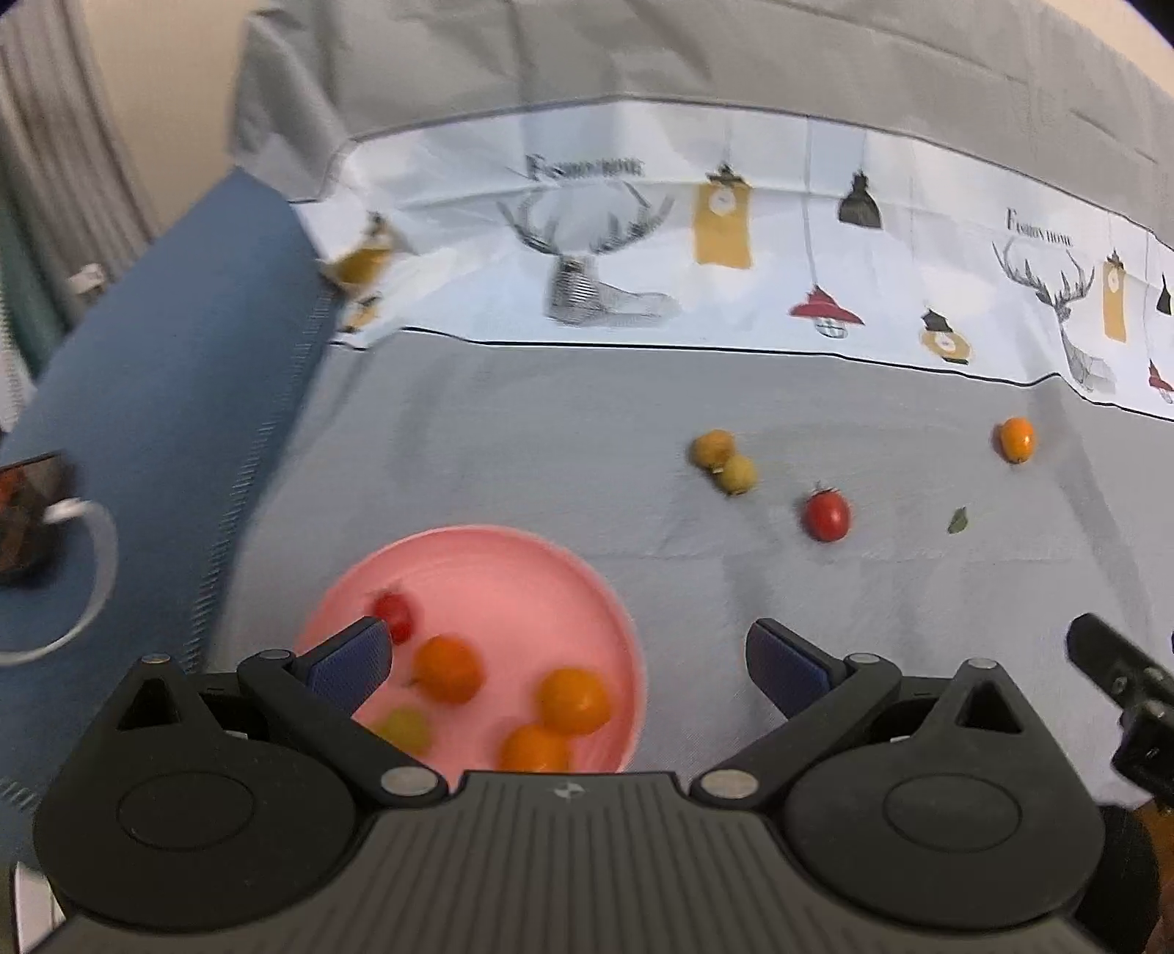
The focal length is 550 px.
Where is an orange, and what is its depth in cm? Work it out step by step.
Position in the image: (572, 697)
Edge pixels: (537, 701), (610, 701)
Apparent size = 610 − 537 = 73 px
Real size ≈ 3.8 cm
Depth = focal length × real size / apparent size = 550 × 3.8 / 73 = 28.6 cm
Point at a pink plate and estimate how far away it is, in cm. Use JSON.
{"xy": [536, 610], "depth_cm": 31.9}
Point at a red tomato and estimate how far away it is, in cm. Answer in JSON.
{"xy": [829, 518], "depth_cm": 33.9}
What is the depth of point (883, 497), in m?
0.366
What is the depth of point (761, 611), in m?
0.321
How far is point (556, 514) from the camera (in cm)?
37.3
